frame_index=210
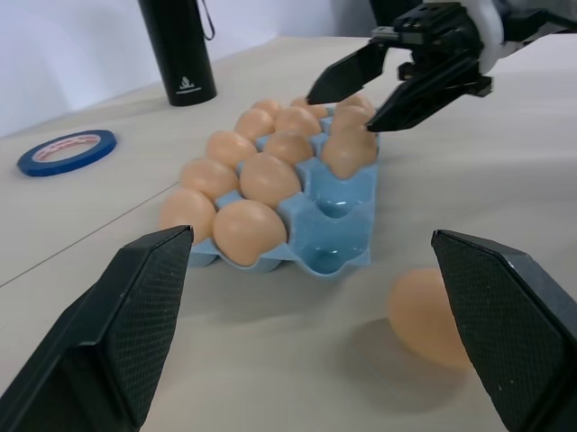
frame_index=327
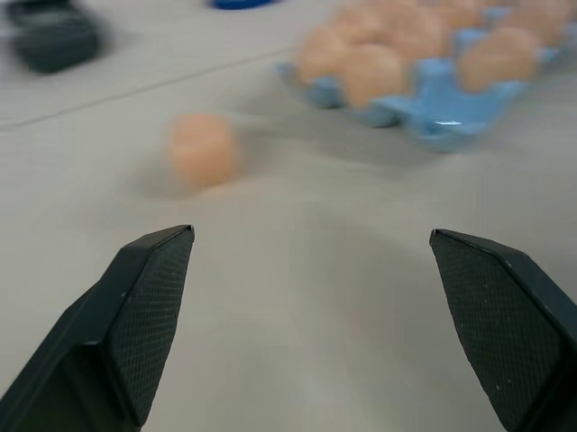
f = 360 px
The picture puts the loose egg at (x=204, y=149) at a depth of 0.19 meters.
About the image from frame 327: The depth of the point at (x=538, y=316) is 0.06 meters.
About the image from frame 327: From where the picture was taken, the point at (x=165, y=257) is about 0.08 meters away.
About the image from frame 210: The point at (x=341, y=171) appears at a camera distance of 0.26 meters.
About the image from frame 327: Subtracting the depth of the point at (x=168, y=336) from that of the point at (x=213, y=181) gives 0.12 meters.
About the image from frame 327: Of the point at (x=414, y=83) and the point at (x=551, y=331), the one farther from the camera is the point at (x=414, y=83).
